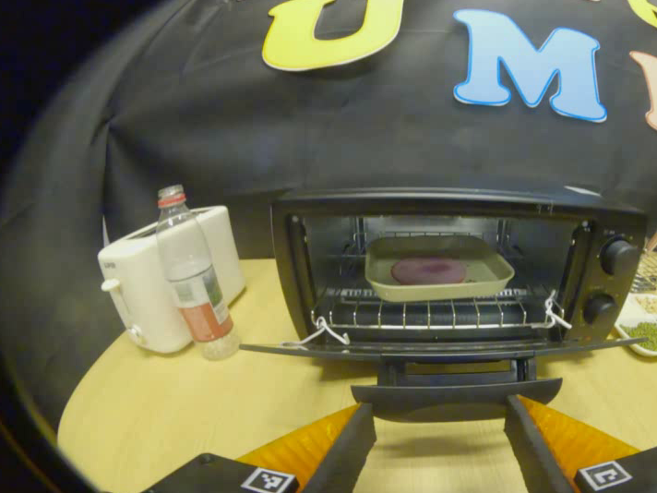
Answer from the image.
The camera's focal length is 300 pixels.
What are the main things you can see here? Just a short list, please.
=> Toaster oven, tray, white toaster, plastic bottle, table, cut-out letters, gripper
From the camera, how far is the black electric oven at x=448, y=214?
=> The black electric oven at x=448, y=214 sits about 21.0 cm away.
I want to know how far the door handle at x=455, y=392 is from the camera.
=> Maybe 12.9 cm.
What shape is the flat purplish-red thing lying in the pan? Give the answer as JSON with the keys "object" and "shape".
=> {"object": "flat purplish-red thing", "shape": "oval"}
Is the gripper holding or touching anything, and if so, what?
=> It seems to be at the oven door's handle
